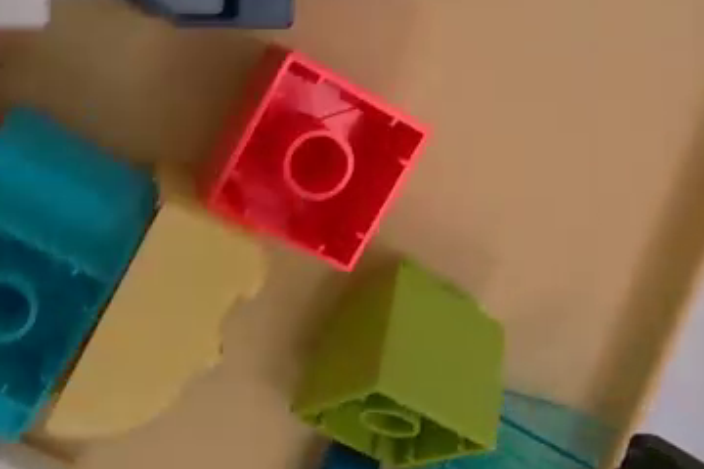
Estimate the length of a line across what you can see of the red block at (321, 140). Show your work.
Real size ~ 3.3 cm
Edges: (269, 235), (352, 85)
Size in pixels = sqrt((352 - 269)**2 + (235 - 85)**2) = 171 px
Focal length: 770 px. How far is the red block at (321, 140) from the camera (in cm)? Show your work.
Distance = focal length * real size / size in pixels = 770 * 3.3 / 171 = 14.9 cm
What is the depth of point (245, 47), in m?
0.158
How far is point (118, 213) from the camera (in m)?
0.141
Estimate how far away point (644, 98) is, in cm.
17.5
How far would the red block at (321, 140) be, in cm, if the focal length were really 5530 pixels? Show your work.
Distance = focal length * real size / size in pixels = 5530 * 3.3 / 171 = 106.7 cm
